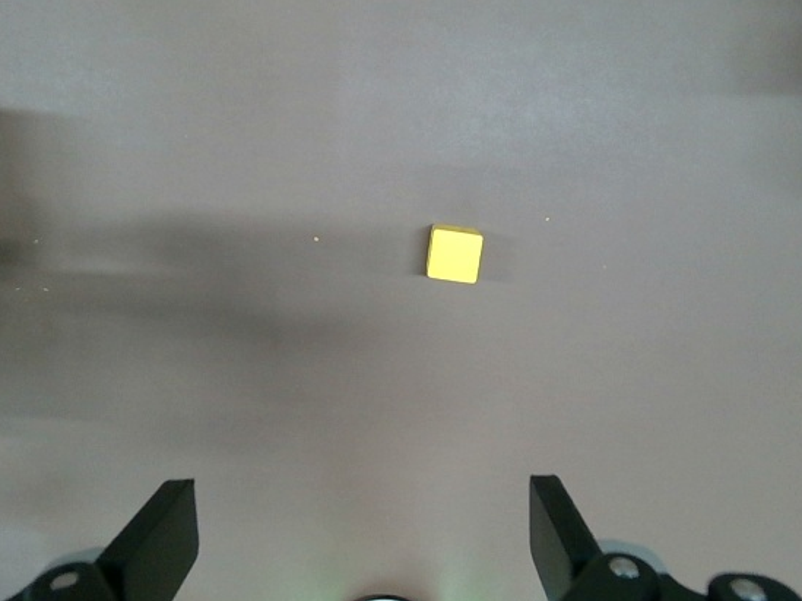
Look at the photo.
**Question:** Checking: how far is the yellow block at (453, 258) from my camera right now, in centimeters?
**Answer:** 56.8 cm or so.

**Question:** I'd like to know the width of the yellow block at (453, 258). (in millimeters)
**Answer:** 51 mm

